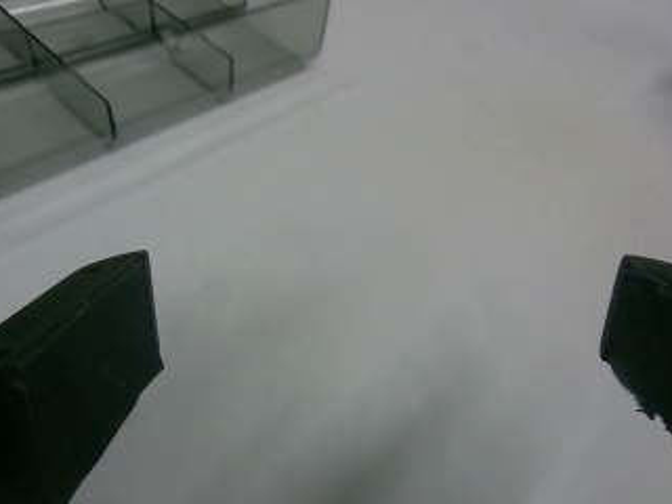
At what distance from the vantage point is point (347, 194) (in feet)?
0.657

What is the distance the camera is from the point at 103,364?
71 millimetres

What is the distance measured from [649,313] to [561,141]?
21.0 cm

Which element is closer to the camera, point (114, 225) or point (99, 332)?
point (99, 332)

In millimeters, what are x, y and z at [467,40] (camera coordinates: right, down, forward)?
(90, -146, 313)

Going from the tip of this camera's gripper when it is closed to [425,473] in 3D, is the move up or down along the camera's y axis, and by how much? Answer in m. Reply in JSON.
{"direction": "down", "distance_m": 0.058}

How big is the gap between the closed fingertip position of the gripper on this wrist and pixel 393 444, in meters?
0.057

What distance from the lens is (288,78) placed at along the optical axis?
0.245 metres

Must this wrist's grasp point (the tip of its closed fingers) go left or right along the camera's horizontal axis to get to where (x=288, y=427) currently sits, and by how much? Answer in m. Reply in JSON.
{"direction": "left", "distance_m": 0.024}

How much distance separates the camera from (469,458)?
0.460ft

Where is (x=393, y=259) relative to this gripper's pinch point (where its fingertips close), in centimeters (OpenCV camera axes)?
(1.3, -0.5, 6.9)

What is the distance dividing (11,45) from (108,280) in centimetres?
19.8

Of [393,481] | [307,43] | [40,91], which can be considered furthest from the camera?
[307,43]

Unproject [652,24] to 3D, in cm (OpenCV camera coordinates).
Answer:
(27.6, -20.0, 39.5)

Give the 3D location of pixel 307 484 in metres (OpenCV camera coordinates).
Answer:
(-0.008, 0.065, 0.128)

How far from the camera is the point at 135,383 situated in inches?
3.13

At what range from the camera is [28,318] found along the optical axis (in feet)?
0.210

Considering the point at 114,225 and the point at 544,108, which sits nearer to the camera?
the point at 114,225

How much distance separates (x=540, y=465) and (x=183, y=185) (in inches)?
6.44

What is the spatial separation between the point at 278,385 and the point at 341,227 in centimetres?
7.1

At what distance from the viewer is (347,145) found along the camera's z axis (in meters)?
0.220

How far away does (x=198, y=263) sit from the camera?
0.541ft

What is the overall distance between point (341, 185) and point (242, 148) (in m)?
0.048

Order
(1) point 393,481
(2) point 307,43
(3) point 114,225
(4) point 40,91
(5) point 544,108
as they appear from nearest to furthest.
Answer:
1. (1) point 393,481
2. (3) point 114,225
3. (4) point 40,91
4. (2) point 307,43
5. (5) point 544,108

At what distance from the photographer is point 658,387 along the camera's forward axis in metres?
0.075

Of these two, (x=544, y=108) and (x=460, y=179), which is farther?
(x=544, y=108)

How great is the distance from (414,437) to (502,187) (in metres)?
0.134
